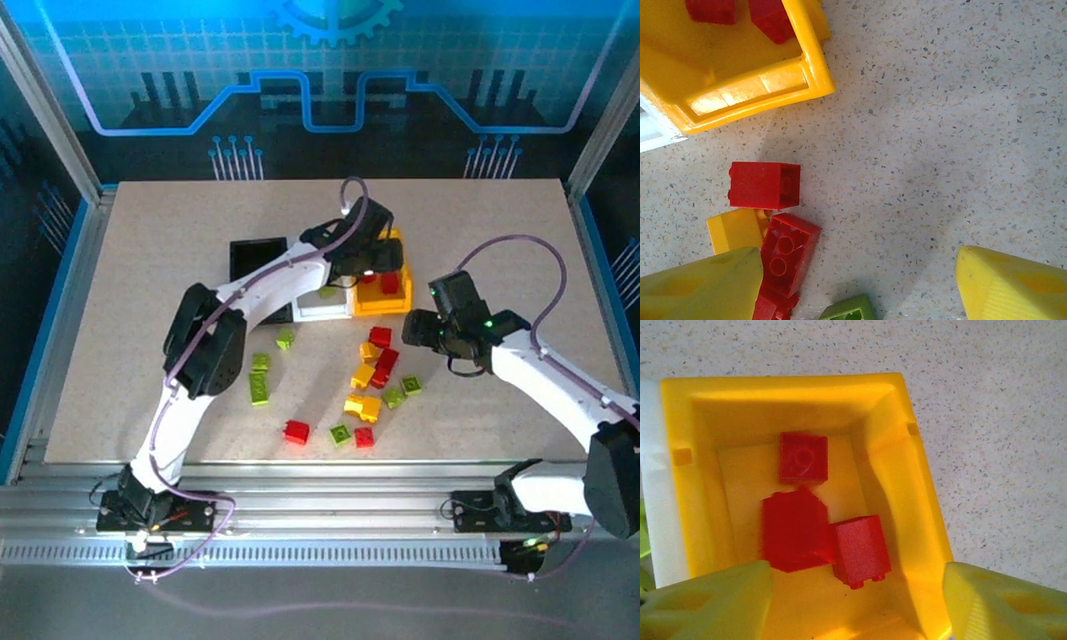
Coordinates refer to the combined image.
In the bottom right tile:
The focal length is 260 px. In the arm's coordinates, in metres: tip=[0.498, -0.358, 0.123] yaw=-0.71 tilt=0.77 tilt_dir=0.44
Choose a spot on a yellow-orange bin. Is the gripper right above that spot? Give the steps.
Yellow-orange bin: at (907, 493)
Going straight down, the gripper lands at: (816, 560)
Gap right in the image ≈ 0.048 m
Gap up in the image ≈ 0.039 m
Image right, in the arm's axes = (cos(yaw), sin(yaw)) = (cos(-0.71), sin(-0.71)) = (0.758, -0.652)
Image up, in the arm's axes = (-sin(yaw), cos(yaw)) = (0.652, 0.758)
Move = gap right · image right + gap up · image up = 0.048 · (0.758, -0.652) + 0.039 · (0.652, 0.758) = (0.062, -0.002) m
Goal = tip + move = (0.498, -0.358) + (0.062, -0.002) = (0.560, -0.360) m
Distance to move = √(0.062² + (-0.002)²) = 0.062 m
Lined up (within 0.02 m)? 0.062 ≥ 0.02, so no
